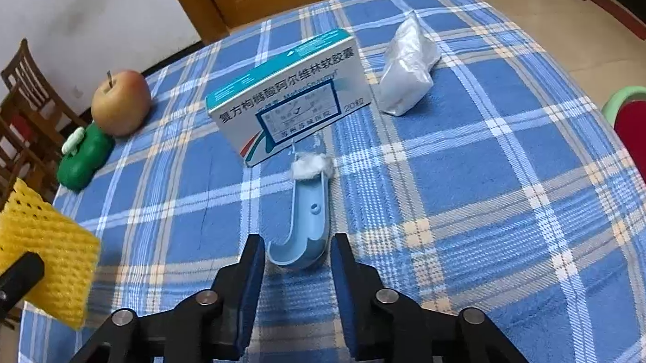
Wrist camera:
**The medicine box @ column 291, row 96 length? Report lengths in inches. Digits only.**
3.5

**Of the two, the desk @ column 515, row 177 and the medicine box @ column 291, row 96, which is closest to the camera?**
desk

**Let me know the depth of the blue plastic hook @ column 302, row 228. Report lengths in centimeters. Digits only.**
13.1

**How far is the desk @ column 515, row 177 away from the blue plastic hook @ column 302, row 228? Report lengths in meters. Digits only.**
0.112

